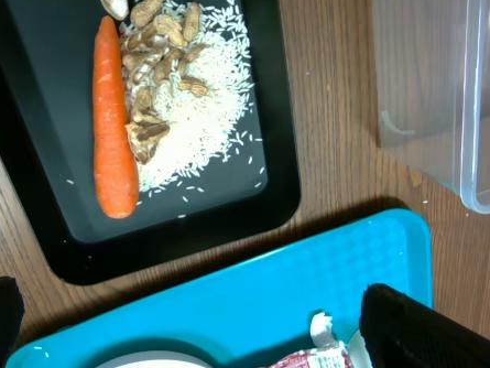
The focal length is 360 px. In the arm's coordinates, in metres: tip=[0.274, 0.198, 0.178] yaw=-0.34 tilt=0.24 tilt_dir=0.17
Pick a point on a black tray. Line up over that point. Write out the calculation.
Black tray: at (26, 64)
Where the gripper would land: (143, 145)
Offset right in the image: about -0.072 m
Offset up in the image: about 0.051 m
Image right, in the arm's axes = (cos(yaw), sin(yaw)) = (cos(-0.34), sin(-0.34)) = (0.943, -0.333)
Image up, in the arm's axes = (-sin(yaw), cos(yaw)) = (0.333, 0.943)
Move = offset right * image right + offset up * image up = -0.072 * (0.943, -0.333) + 0.051 * (0.333, 0.943) = (-0.051, 0.072) m
New position = tip + move = (0.274, 0.198) + (-0.051, 0.072) = (0.223, 0.270) m
Distance to move = sqrt((-0.051)^2 + 0.072^2) = 0.088 m
Already lined up (within 0.02 m)? 0.088 >= 0.02, so no
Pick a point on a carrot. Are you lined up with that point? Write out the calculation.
Carrot: at (115, 162)
Where the gripper would land: (143, 145)
Offset right in the image: about -0.019 m
Offset up in the image: about -0.011 m
Image right, in the arm's axes = (cos(yaw), sin(yaw)) = (cos(-0.34), sin(-0.34)) = (0.943, -0.333)
Image up, in the arm's axes = (-sin(yaw), cos(yaw)) = (0.333, 0.943)
Move = offset right * image right + offset up * image up = -0.019 * (0.943, -0.333) + (-0.011) * (0.333, 0.943) = (-0.022, -0.004) m
New position = tip + move = (0.274, 0.198) + (-0.022, -0.004) = (0.252, 0.194) m
Distance to move = sqrt((-0.022)^2 + (-0.004)^2) = 0.022 m
Lined up (within 0.02 m)? 0.022 >= 0.02, so no
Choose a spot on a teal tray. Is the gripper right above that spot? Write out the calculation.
Teal tray: at (229, 318)
Where the gripper would land: (143, 145)
Offset right in the image: about 0.078 m
Offset up in the image: about -0.185 m
Image right, in the arm's axes = (cos(yaw), sin(yaw)) = (cos(-0.34), sin(-0.34)) = (0.943, -0.333)
Image up, in the arm's axes = (-sin(yaw), cos(yaw)) = (0.333, 0.943)
Move = offset right * image right + offset up * image up = 0.078 * (0.943, -0.333) + (-0.185) * (0.333, 0.943) = (0.012, -0.200) m
New position = tip + move = (0.274, 0.198) + (0.012, -0.200) = (0.286, -0.002) m
Distance to move = sqrt(0.012^2 + (-0.200)^2) = 0.200 m
Lined up (within 0.02 m)? 0.200 >= 0.02, so no
